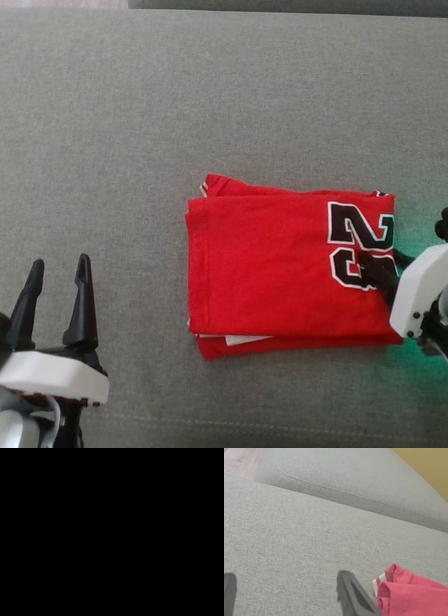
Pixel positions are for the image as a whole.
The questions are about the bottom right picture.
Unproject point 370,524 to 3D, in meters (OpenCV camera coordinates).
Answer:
(0.051, -0.011, 0.413)

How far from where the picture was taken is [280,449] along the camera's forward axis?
725 millimetres

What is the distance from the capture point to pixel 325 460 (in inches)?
27.17

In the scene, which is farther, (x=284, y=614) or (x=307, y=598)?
(x=307, y=598)

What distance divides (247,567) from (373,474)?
1.835 ft

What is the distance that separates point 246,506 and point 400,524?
0.265 metres

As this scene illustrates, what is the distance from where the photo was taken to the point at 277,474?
61.0 centimetres

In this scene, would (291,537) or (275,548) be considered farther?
(291,537)

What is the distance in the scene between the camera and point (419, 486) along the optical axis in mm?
813

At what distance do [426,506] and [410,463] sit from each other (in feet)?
1.851

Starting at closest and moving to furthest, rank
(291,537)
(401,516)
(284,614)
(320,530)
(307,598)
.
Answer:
1. (284,614)
2. (307,598)
3. (291,537)
4. (320,530)
5. (401,516)

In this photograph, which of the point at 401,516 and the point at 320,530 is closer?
the point at 320,530

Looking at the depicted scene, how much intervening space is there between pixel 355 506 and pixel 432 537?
0.767ft

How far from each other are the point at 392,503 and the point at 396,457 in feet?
1.555

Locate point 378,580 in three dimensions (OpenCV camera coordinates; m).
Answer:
(0.041, 0.048, 0.258)

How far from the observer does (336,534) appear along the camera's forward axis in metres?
0.340

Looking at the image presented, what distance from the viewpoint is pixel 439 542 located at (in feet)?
1.450

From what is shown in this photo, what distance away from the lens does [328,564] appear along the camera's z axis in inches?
10.87

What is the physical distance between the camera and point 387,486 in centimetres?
71.1

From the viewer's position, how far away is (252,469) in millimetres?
1430

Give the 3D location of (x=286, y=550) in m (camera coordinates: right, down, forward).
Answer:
(-0.053, 0.020, 0.271)

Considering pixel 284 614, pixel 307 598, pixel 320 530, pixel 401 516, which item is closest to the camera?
pixel 284 614

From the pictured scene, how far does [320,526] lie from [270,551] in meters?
0.102
